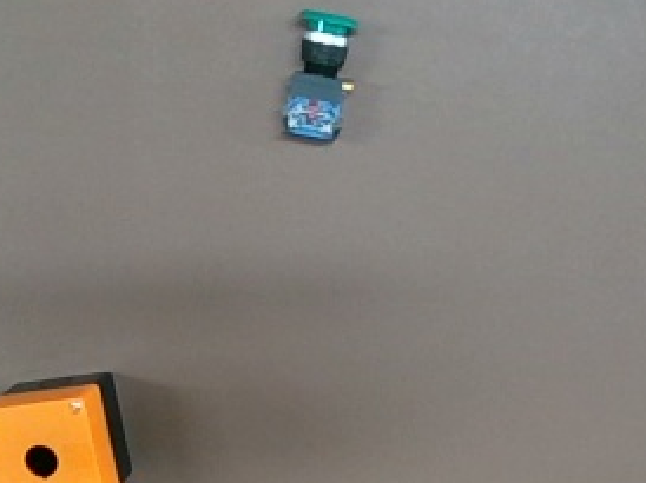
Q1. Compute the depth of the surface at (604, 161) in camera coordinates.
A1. 60.0 centimetres

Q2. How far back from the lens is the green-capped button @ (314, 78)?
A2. 58.5 centimetres

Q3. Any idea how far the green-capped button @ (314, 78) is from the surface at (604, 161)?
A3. 19.8 centimetres

